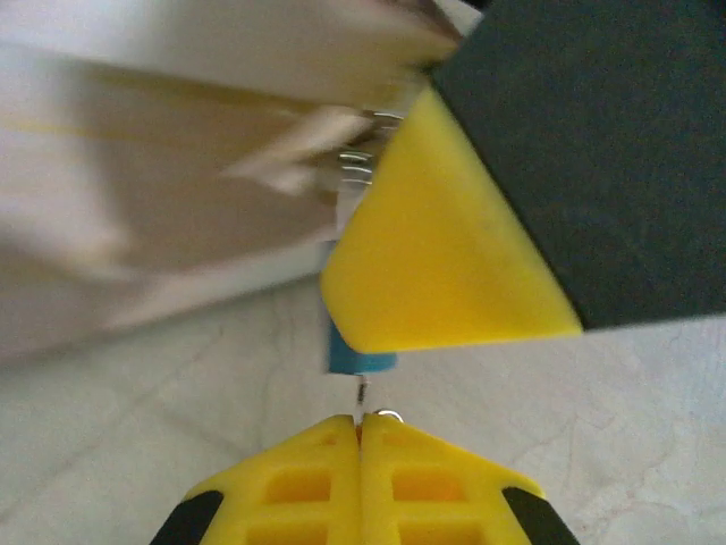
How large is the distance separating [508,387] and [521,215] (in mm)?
147

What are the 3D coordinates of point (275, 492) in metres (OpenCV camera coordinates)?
(-0.013, 0.035, 0.071)

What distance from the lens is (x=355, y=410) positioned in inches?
5.38

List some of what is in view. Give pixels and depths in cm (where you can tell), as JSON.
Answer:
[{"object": "padlock", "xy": [349, 365]}, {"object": "key", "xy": [361, 397], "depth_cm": 13.5}]

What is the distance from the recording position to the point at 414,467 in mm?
71

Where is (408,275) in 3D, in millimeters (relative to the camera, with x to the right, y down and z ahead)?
(7, 0, 64)

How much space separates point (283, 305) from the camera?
146 mm

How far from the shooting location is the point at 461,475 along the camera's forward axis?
0.223ft

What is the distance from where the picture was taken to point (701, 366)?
304mm

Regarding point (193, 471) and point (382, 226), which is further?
point (193, 471)

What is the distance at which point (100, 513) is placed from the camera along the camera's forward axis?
9.0 cm

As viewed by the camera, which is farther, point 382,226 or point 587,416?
point 587,416

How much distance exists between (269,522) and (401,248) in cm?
4.1

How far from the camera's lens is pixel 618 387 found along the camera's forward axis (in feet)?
0.748

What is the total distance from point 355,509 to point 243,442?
0.062 metres

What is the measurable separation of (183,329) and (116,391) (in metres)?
0.024

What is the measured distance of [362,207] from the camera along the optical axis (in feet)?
0.221

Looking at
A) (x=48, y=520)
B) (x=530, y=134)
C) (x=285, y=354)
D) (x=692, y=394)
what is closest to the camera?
(x=530, y=134)
